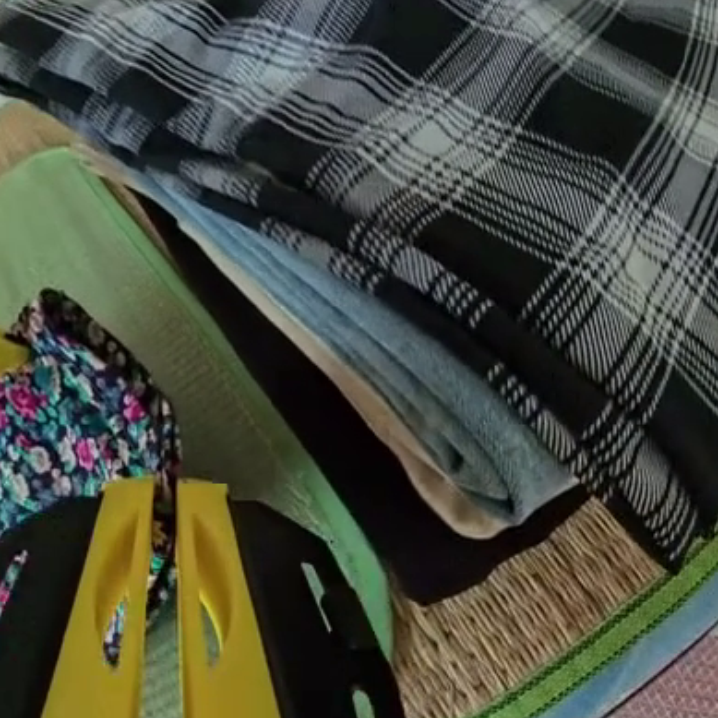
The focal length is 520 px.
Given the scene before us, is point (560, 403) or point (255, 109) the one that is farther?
point (255, 109)

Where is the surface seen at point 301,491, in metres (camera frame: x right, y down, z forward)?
(-0.026, 0.063, 0.248)

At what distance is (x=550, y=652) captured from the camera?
7.73 inches

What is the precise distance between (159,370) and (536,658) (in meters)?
0.251

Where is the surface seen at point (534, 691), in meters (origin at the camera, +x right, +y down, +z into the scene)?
(0.083, 0.126, 0.189)

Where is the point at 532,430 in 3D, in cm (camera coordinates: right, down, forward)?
(4.6, 1.6, 13.7)

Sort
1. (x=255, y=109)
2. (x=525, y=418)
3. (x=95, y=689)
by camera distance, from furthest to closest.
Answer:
(x=255, y=109)
(x=525, y=418)
(x=95, y=689)

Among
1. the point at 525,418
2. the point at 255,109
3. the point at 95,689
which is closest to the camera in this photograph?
the point at 95,689

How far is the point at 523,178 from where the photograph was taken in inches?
6.85

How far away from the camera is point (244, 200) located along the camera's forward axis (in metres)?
0.178

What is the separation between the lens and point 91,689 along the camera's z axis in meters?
0.054

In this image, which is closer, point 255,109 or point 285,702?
point 285,702

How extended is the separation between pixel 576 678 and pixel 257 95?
26.3cm

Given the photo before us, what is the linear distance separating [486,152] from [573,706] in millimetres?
216

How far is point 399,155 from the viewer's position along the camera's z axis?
179mm

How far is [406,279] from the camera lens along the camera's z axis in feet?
0.497

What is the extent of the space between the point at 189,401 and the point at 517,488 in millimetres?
204

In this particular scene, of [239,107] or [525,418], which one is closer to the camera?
[525,418]

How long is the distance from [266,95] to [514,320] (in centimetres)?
13.0

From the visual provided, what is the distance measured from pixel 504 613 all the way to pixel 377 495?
81 mm

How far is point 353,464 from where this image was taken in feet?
0.662

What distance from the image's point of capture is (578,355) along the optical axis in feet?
0.466

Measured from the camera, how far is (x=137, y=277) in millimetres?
353
